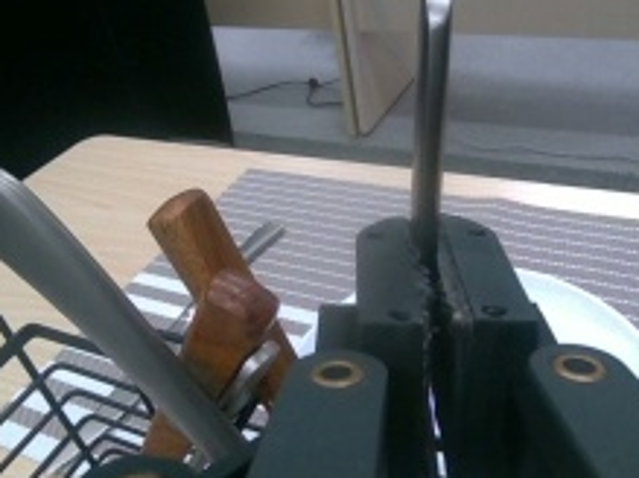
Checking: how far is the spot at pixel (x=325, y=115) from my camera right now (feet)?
6.9
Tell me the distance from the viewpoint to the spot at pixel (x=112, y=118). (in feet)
5.6
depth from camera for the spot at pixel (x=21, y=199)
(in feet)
0.4
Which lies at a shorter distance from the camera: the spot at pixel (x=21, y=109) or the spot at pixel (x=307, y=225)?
spot at pixel (x=307, y=225)
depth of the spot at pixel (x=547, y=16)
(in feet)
5.0
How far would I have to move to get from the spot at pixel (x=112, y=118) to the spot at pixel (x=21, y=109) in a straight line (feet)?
0.8
